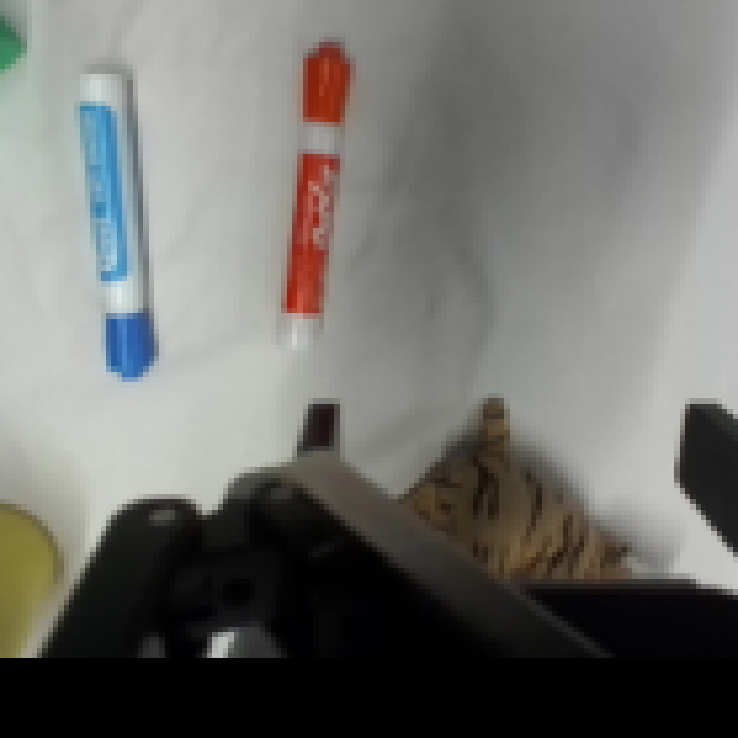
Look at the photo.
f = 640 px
Need depth of the surface at (597, 146) from the camera. Use centimetres.
26.6 centimeters
Locate a striped toy and estimate the distance from the camera (centimetres).
(512, 512), 28.6 centimeters
Where in the image can you see the red pen?
(315, 193)
